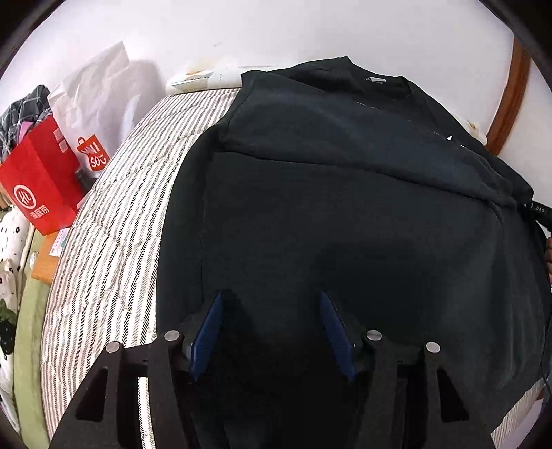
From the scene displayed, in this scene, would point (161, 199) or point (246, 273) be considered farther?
point (161, 199)

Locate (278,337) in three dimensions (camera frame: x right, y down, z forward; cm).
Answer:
(0.2, 5.7, 11.3)

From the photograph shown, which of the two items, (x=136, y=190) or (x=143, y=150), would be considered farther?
(x=143, y=150)

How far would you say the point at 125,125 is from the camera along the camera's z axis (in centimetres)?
30.8

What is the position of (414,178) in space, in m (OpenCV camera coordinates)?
(0.156, -0.067, 0.191)

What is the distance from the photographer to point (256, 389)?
96mm

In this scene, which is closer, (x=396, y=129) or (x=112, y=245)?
(x=112, y=245)

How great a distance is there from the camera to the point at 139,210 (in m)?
0.16

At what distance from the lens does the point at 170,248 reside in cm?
12.7

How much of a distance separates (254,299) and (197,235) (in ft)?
0.20

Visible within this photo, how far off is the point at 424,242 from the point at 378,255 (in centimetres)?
5.5

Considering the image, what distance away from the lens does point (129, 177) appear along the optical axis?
7.46 inches

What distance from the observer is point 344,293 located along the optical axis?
0.417 ft

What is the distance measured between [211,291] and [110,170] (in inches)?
8.60

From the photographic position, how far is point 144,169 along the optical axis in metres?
0.19

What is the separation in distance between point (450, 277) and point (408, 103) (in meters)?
0.40

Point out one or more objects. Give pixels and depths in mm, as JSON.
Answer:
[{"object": "striped bed", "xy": [114, 249], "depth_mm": 141}]

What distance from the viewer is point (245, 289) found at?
127 millimetres
